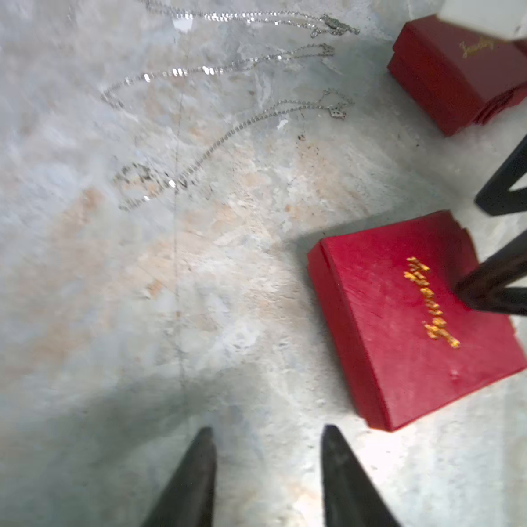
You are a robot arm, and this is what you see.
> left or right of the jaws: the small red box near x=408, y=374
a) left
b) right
b)
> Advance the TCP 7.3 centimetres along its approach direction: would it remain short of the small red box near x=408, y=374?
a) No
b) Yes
a)
